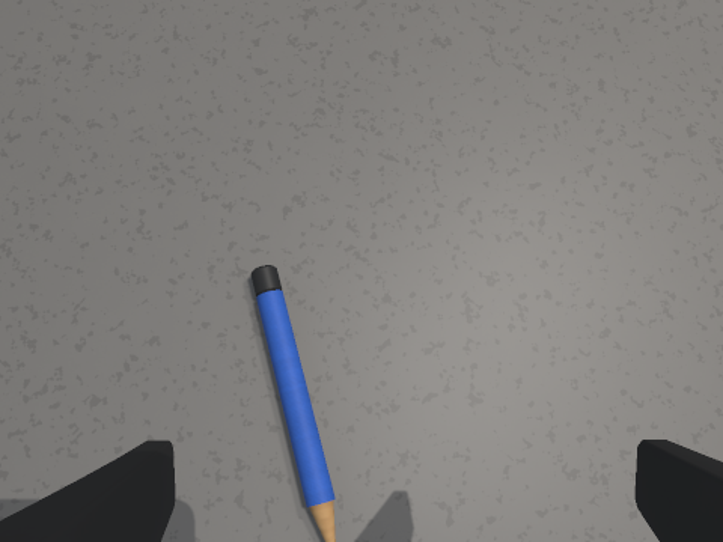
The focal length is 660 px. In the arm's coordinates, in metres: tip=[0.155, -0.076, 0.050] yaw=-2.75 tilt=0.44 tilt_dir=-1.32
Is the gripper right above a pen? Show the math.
Pen: pixel (295, 399)
Where the gripper would land: (356, 472)
Gap right in the picture ≈ -0.021 m
Gap up in the picture ≈ 0.024 m
Picture right, in the arm's axes = (cos(yaw), sin(yaw)) = (cos(-2.75), sin(-2.75)) = (-0.924, -0.382)
Picture up, in the arm's axes = (-sin(yaw), cos(yaw)) = (0.382, -0.924)
Move = gap right × picture right + gap up × picture up = -0.021 × (-0.924, -0.382) + 0.024 × (0.382, -0.924) = (0.029, -0.014) m
New position = tip + move = (0.155, -0.076) + (0.029, -0.014) = (0.184, -0.090) m
Length of the move = √(0.029² + (-0.014)²) = 0.032 m
Lined up (within 0.02 m)? 0.032 ≥ 0.02, so no
